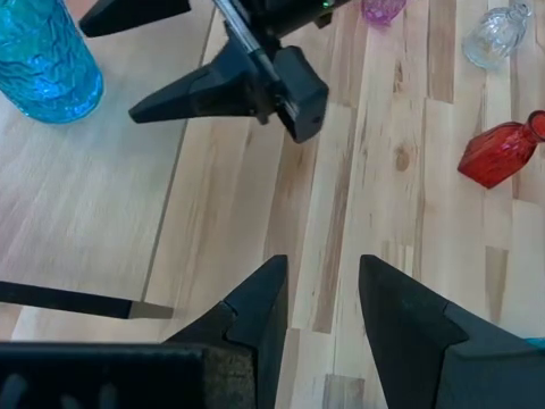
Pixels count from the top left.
1. Which thirds line could the red vase reach without crossing the centre of the frame: left or right?
right
2. Which side should I shove the red vase from, left or right, so it slides out of the frame across the closer side edge?
left
